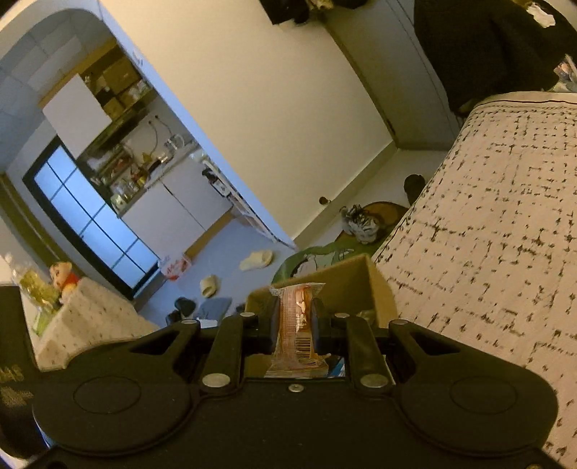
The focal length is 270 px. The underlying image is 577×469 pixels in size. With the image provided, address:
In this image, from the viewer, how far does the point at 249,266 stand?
151.4 centimetres

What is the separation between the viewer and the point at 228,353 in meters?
0.068

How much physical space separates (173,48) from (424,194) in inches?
46.57

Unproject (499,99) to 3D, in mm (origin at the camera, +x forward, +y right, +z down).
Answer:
(427, 472, -321)

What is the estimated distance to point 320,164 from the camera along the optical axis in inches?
53.25

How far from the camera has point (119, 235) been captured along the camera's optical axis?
2393 millimetres

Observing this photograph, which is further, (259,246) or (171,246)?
(171,246)

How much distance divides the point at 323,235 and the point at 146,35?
52.06 inches

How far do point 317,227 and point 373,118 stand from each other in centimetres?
73.7

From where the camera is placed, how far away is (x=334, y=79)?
1.275 meters

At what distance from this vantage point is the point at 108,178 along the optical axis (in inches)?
85.29

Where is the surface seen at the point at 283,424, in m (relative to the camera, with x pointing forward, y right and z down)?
(0.043, -0.002, 0.036)

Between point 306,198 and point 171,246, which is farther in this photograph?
point 171,246

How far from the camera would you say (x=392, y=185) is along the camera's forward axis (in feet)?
4.347

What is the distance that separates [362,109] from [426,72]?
18.20 inches

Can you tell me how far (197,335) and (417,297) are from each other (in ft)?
0.935

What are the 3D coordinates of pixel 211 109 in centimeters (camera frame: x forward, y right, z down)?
(105.1, -37.0, -56.0)

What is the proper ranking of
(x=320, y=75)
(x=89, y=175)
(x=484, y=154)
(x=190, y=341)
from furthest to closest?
(x=89, y=175) > (x=320, y=75) > (x=484, y=154) > (x=190, y=341)

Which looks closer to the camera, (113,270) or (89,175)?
(89,175)

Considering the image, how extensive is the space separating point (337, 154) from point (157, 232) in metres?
1.664

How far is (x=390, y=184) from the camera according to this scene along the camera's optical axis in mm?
1337

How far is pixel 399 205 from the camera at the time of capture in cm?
117.0

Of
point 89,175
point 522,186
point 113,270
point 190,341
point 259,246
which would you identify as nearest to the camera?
point 190,341
